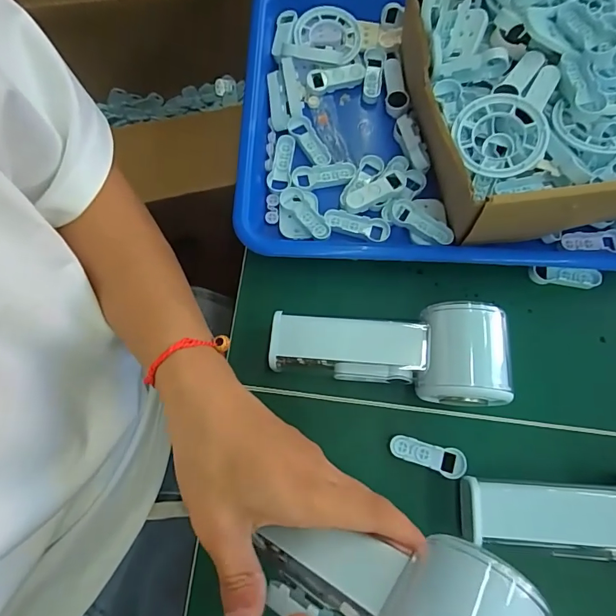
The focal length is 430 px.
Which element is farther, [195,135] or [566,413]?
[195,135]

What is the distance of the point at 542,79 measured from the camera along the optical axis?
0.28 metres

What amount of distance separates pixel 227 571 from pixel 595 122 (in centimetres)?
33.1

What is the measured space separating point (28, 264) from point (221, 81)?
71.2cm

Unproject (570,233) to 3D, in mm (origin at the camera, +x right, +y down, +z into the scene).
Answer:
(196, -55, 323)

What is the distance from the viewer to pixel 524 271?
1.068 feet

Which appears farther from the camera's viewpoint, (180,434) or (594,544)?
(594,544)

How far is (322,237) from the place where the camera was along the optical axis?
0.32m

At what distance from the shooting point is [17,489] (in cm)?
22.5

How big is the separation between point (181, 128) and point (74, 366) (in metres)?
0.44

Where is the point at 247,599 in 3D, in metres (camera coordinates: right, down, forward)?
(-0.027, 0.131, 0.194)

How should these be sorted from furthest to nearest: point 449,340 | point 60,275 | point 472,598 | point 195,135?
point 195,135
point 449,340
point 60,275
point 472,598

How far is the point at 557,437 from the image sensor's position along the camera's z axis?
0.30 metres

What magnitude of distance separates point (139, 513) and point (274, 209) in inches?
9.94

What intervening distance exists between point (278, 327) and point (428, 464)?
0.443 ft

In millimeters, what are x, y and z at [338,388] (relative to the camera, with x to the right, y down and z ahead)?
(21, 56, 303)

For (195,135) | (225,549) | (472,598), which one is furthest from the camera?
(195,135)

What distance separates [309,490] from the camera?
20.4 centimetres

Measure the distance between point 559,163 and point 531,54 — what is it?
78 mm

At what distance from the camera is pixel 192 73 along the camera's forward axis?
781mm

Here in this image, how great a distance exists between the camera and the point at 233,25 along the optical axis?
68.7 cm

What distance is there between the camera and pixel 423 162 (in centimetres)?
33.4

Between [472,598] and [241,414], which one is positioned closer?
[472,598]
